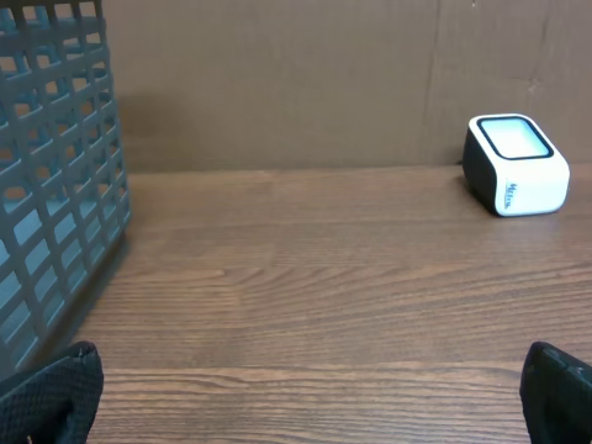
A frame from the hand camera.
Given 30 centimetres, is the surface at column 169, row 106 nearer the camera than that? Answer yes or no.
no

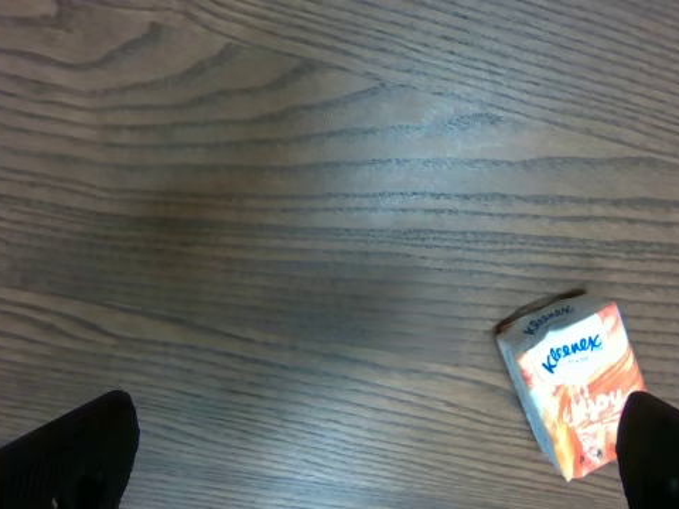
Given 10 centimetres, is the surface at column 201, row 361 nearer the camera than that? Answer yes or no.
no

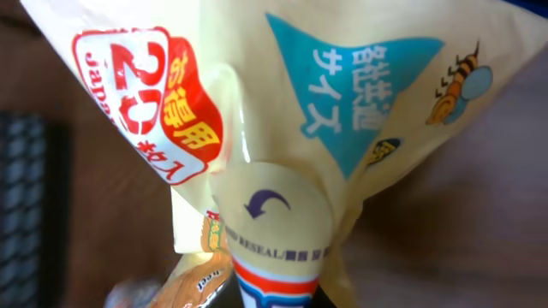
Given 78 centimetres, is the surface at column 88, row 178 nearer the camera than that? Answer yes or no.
yes

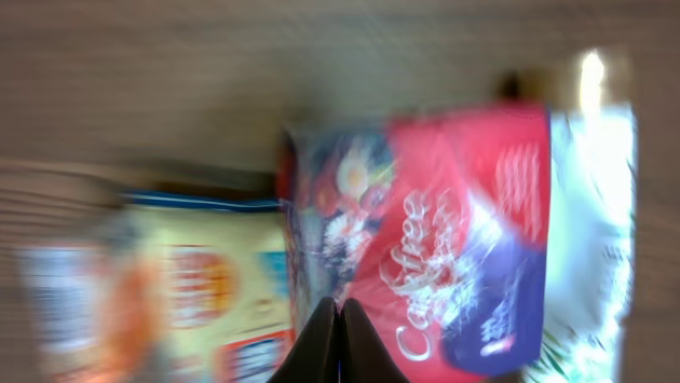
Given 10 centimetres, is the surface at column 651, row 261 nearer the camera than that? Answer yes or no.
no

